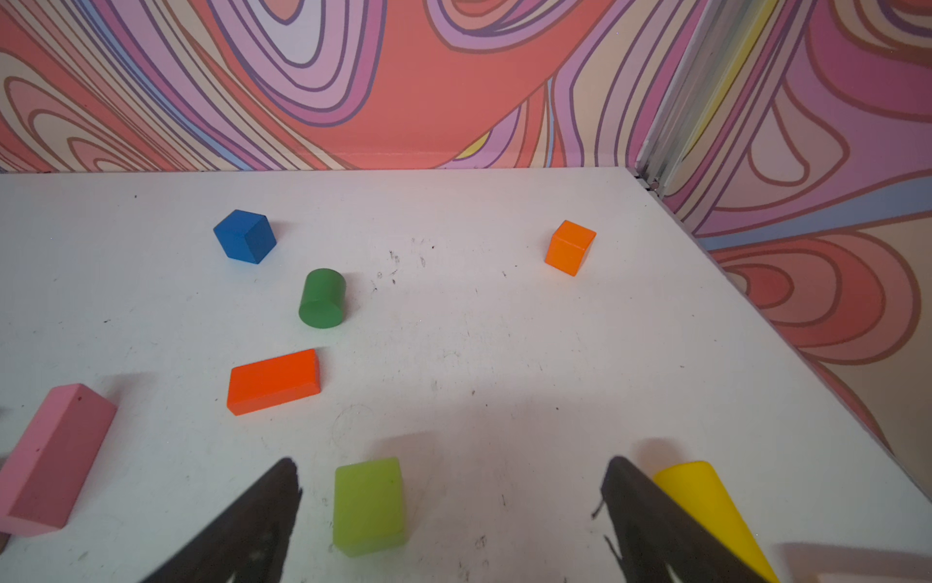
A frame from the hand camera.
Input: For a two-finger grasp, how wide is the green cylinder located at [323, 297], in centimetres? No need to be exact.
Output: 3cm.
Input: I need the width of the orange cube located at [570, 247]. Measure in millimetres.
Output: 32mm.
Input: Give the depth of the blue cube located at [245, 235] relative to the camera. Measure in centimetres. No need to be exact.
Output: 27cm.
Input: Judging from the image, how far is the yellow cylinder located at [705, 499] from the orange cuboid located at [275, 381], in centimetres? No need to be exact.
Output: 24cm.
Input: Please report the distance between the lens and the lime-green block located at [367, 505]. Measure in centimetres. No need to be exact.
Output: 15cm.
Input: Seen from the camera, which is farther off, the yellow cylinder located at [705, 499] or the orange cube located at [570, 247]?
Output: The orange cube.
